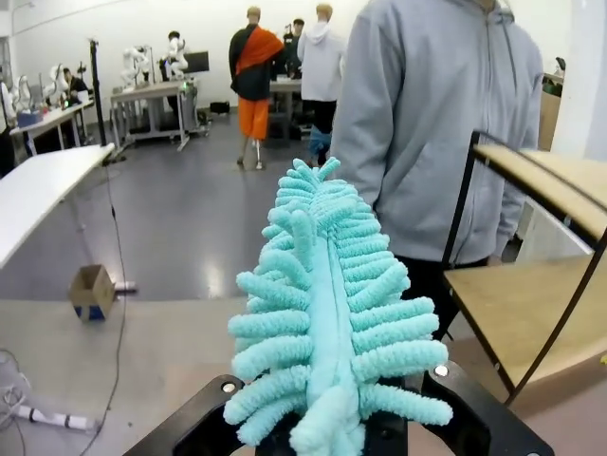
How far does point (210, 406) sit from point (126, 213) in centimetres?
312.9

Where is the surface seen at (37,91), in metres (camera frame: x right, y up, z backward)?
(-3.693, 1.966, -3.456)

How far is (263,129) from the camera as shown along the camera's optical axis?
3536 mm

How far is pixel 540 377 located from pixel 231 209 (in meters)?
2.734

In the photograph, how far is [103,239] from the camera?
242.1 centimetres

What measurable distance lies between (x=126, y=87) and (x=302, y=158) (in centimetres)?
272.0

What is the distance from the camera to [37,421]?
1.078 meters

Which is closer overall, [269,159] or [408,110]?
[408,110]

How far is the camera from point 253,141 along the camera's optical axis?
3803mm

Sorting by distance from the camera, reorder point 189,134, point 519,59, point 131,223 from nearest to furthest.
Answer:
1. point 519,59
2. point 131,223
3. point 189,134

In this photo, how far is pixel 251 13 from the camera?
2937 mm

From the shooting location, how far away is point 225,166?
145.14 inches

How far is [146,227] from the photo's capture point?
2.590 metres

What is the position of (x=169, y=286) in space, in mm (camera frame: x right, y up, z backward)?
(-824, -325, -1995)

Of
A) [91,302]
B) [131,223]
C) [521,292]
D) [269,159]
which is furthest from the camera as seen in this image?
[269,159]

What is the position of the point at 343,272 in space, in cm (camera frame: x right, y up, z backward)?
(1.5, -1.4, -12.6)

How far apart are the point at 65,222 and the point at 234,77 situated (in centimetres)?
218.7

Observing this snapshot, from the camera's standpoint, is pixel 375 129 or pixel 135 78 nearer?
pixel 375 129

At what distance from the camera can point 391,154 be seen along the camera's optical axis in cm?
65.7

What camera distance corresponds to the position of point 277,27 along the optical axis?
4.777 m

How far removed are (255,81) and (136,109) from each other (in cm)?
265.0

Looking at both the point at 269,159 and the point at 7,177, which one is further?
the point at 269,159

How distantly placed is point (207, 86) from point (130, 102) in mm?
1561
